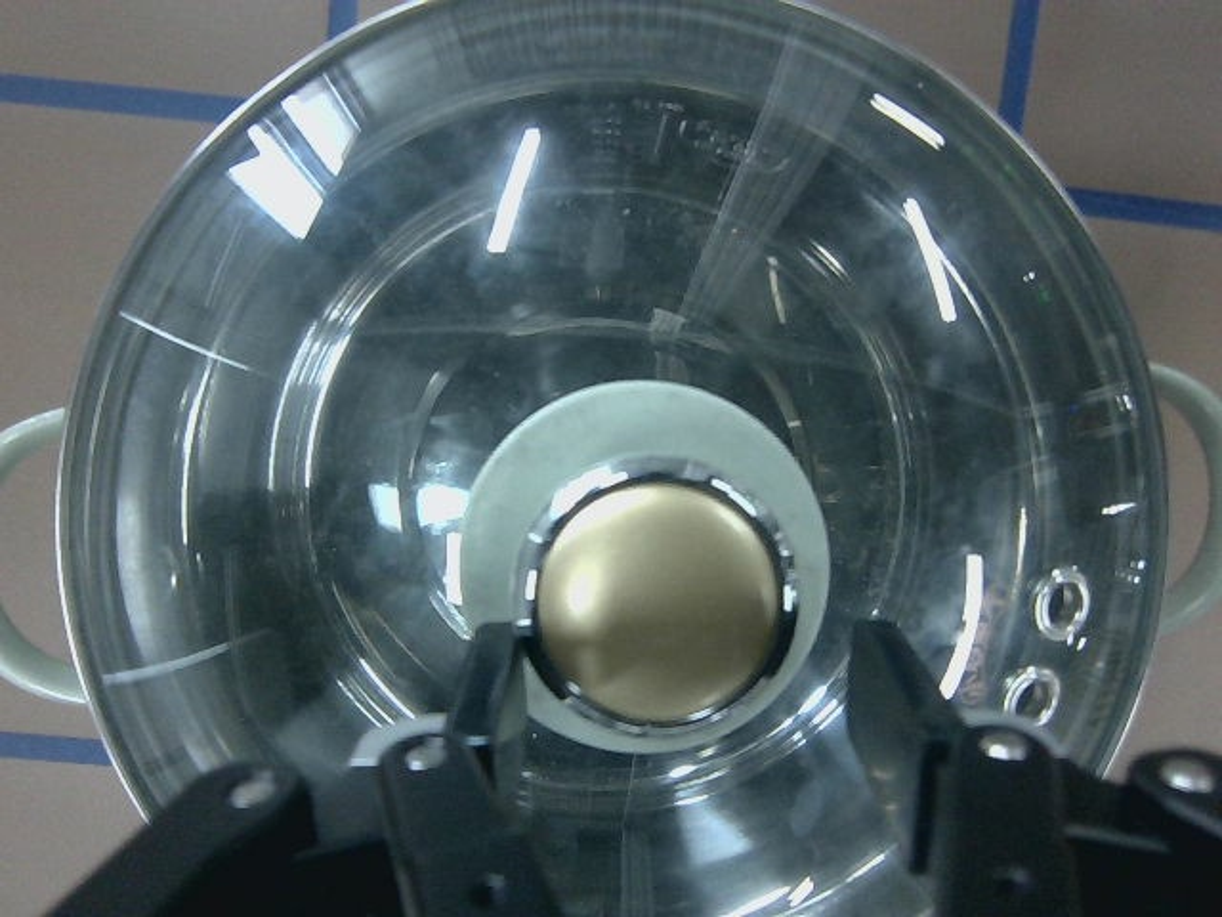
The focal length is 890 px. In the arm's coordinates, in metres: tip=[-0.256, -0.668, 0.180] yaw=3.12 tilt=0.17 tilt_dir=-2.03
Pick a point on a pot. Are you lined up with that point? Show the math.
Pot: pixel (527, 287)
Spot straight below the gripper: (690, 672)
Offset right in the picture ~ -0.031 m
Offset up in the picture ~ 0.074 m
Picture right, in the arm's axes = (cos(yaw), sin(yaw)) = (cos(3.12), sin(3.12)) = (-1.000, 0.022)
Picture up, in the arm's axes = (-sin(yaw), cos(yaw)) = (-0.022, -1.000)
Move = offset right * picture right + offset up * picture up = -0.031 * (-1.000, 0.022) + 0.074 * (-0.022, -1.000) = (0.029, -0.075) m
Target = tip + move = (-0.256, -0.668) + (0.029, -0.075) = (-0.227, -0.743) m
Length of the move = sqrt(0.029**2 + (-0.075)**2) = 0.080 m
Lined up (within 0.02 m)? 0.080 >= 0.02, so no
